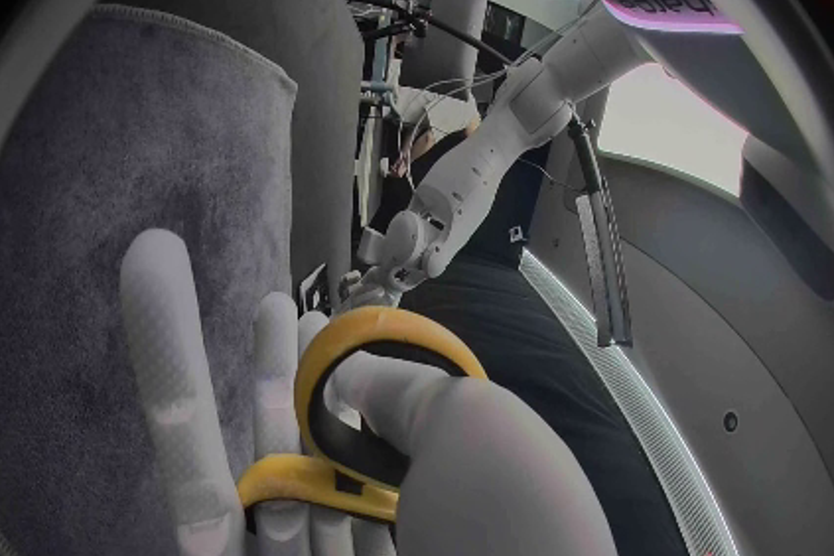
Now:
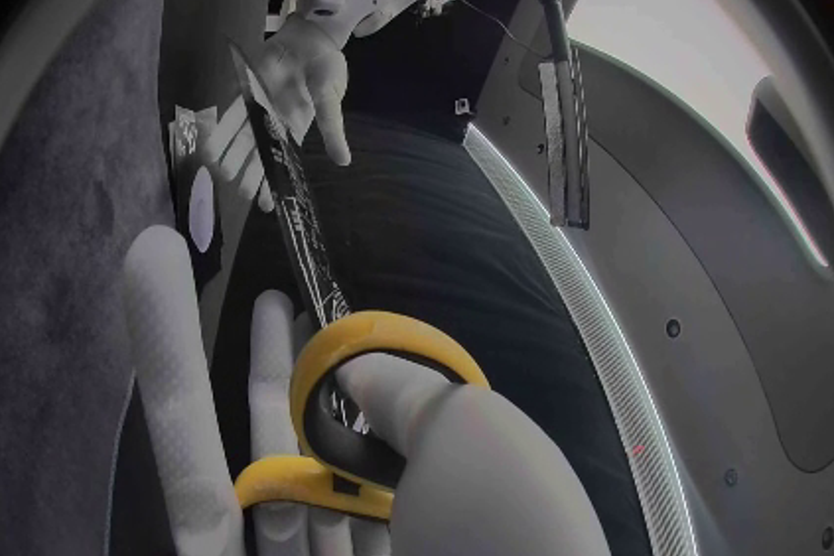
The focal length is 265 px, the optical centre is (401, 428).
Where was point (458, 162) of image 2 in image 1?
[515, 287]
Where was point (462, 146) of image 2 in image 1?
[518, 271]
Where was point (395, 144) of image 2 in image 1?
[458, 275]
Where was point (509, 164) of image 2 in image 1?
[562, 284]
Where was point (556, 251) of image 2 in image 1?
[612, 364]
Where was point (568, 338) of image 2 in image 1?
[628, 450]
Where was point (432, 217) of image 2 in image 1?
[494, 344]
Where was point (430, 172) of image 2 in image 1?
[491, 300]
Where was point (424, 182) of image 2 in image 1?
[486, 310]
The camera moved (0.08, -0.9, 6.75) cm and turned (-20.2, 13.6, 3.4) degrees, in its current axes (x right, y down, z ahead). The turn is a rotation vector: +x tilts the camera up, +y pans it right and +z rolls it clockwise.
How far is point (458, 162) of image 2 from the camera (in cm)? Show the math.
In image 1: (515, 287)
Lens distortion: too large to triangulate
Depth by eye ≈ 164.7 cm
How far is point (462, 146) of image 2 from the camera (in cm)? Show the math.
In image 1: (518, 271)
Lens distortion: too large to triangulate
Depth by eye ≈ 183.5 cm
